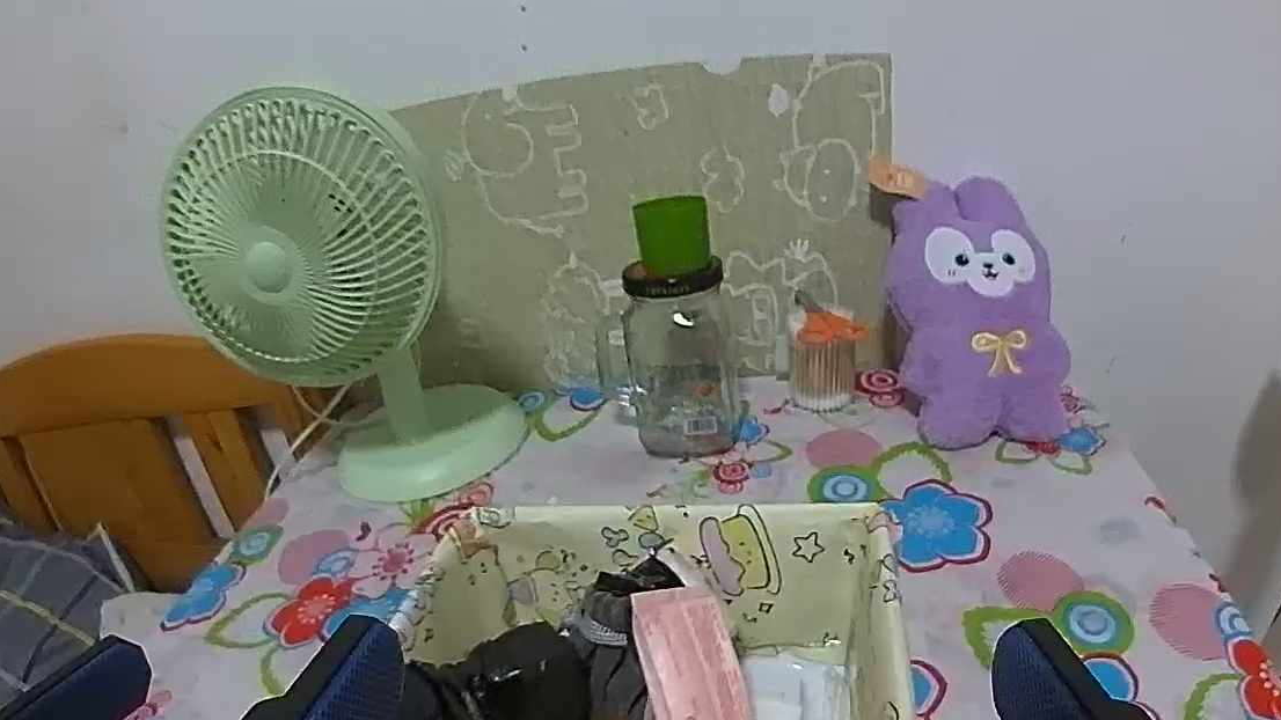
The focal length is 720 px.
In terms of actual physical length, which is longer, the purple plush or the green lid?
purple plush
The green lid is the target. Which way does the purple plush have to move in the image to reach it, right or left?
left
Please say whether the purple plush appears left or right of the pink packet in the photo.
right
